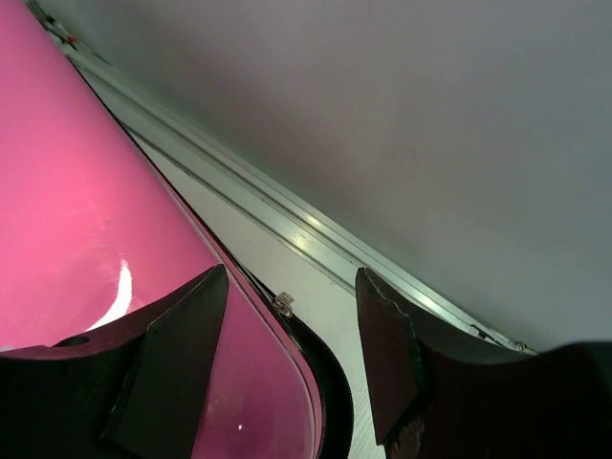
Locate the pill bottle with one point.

I can't find the pill bottle in this picture.

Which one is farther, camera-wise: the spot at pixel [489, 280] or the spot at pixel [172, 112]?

The spot at pixel [172, 112] lies farther out.

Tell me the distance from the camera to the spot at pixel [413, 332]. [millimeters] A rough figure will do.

Around 87 mm.

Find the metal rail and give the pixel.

[316, 234]

